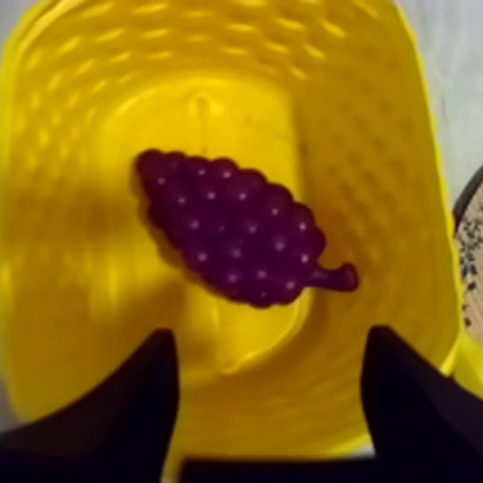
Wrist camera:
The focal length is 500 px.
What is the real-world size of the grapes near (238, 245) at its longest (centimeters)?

Around 11.7 cm

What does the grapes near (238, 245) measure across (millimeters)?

Around 66 mm

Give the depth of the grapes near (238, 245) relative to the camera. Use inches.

Around 9.9 in

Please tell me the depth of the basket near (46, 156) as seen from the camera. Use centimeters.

Around 23.1 cm

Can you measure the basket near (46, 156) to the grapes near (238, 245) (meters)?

Around 0.108 m

